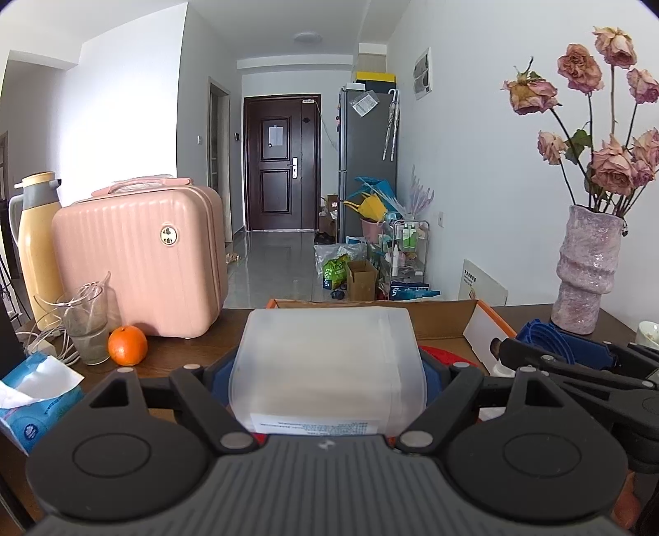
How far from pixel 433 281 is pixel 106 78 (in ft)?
11.26

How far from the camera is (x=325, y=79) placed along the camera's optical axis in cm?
392.6

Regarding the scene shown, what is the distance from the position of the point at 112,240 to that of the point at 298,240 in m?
3.85

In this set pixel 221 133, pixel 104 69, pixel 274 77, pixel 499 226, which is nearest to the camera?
pixel 499 226

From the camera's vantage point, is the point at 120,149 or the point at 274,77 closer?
the point at 120,149

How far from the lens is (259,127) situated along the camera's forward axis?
166.00 inches

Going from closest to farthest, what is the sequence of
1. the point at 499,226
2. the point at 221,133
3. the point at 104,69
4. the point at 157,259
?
1. the point at 157,259
2. the point at 499,226
3. the point at 104,69
4. the point at 221,133

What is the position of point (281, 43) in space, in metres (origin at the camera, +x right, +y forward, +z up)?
(-0.604, 3.114, 2.974)

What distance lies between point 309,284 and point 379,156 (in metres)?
1.40

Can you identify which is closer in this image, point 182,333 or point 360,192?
point 182,333

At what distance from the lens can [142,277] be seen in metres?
0.40

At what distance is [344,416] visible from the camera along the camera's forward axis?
0.345 ft

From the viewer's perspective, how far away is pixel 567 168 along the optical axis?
0.68 m

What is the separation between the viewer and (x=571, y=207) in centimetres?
44.3

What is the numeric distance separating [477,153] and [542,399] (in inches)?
58.33

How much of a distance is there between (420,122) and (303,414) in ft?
7.85

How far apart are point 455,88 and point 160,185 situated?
5.362 ft

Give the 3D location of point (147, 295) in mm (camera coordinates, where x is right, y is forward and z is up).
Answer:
(-276, 413, -30)

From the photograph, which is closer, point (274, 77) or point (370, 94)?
point (370, 94)

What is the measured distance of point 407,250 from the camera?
6.283ft

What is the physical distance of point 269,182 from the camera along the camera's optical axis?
450.7 cm

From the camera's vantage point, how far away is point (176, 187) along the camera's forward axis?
1.334 ft

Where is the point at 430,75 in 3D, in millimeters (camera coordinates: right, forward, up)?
(688, 1674, 1337)
